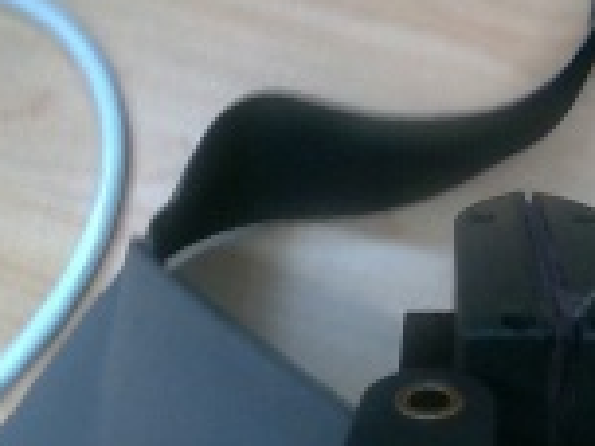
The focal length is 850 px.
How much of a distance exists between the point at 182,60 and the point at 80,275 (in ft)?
0.195

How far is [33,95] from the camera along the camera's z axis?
0.218m

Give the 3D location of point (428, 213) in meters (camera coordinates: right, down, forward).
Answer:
(0.029, -0.002, 0.185)

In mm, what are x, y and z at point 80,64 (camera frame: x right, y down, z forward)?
(-52, -39, 220)

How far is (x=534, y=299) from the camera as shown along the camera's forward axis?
0.277 ft

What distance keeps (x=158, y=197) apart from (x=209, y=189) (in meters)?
0.024

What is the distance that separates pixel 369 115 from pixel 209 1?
0.181ft

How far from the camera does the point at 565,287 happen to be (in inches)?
3.40

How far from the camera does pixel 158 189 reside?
0.651ft

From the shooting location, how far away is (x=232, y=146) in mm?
174

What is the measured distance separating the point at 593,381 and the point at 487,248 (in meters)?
0.026

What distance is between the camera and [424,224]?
0.602 feet

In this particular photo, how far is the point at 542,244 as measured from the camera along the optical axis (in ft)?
0.329

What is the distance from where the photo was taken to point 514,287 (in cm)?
8.7

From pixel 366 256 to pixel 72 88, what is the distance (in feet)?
0.282

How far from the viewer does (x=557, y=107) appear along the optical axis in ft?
0.610

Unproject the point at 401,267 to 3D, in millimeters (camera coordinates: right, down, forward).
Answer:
(22, 10, 180)

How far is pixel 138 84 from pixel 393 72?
2.41 inches
